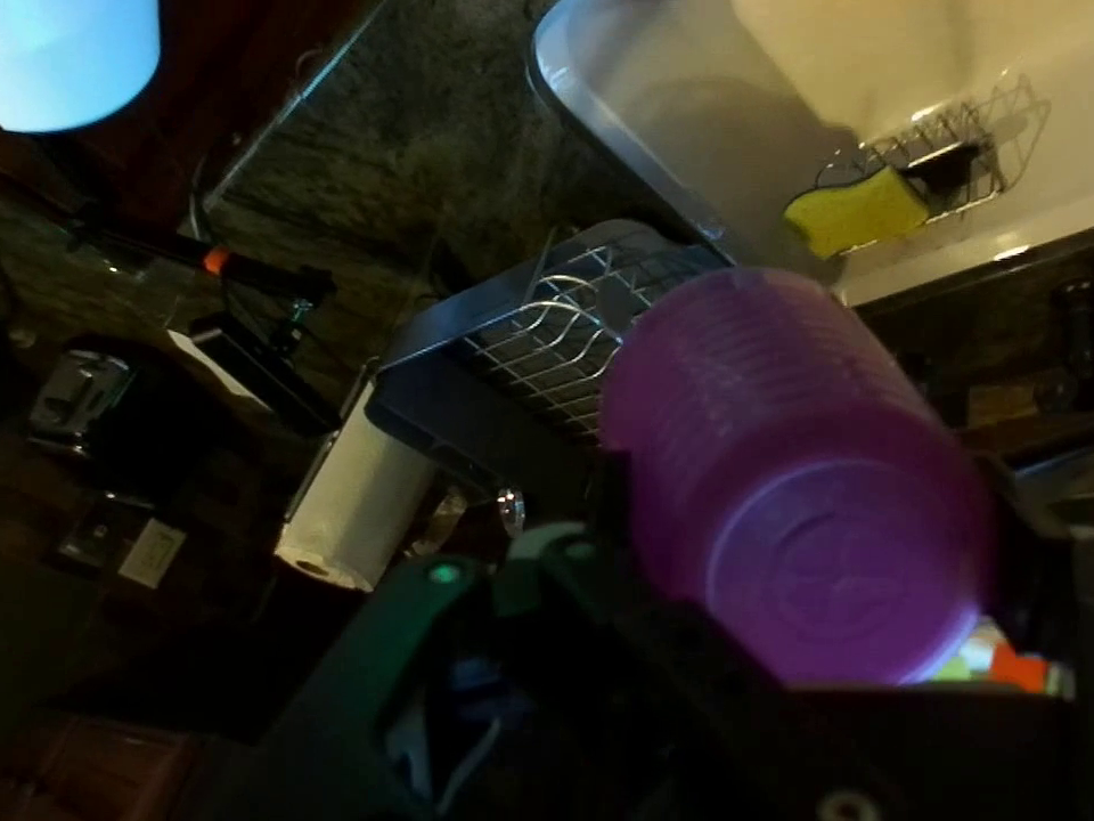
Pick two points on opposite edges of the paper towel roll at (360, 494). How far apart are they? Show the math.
Actual size: about 14.4 cm
Edge pixels: (317, 470), (409, 522)
Size in the image = sqrt((409 - 317)^2 + (522 - 470)^2) = 106 px
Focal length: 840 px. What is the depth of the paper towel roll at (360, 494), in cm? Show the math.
Distance = focal length * actual size / size in the image = 840 * 14.4 / 106 = 114.1 cm
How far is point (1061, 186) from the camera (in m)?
0.714
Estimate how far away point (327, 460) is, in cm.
111.3
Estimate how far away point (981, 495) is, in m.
0.144
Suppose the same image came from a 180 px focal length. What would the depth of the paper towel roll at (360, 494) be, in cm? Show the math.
Distance = focal length * actual size / size in the image = 180 * 14.4 / 106 = 24.5 cm
